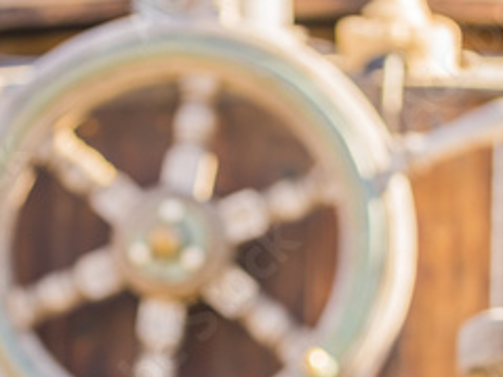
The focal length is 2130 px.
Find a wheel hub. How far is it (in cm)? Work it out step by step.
Position in the image: (171, 245)
Edges: (116, 251), (224, 239)
Span in the image = √((224 − 116)² + (251 − 239)²) = 109 px
Real span ≈ 14.0 cm
Depth = focal length × real span ÷ span in the image = 2130 × 14.0 ÷ 109 = 273.6 cm
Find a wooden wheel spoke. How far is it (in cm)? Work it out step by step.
Position in the image: (192, 140)
Edges: (186, 194), (200, 74)
Span in the image = √((200 − 186)² + (194 − 74)²) = 121 px
Real span ≈ 15.9 cm
Depth = focal length × real span ÷ span in the image = 2130 × 15.9 ÷ 121 = 279.9 cm
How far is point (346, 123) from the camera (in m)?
2.745
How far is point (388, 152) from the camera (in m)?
2.761
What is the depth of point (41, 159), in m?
2.805
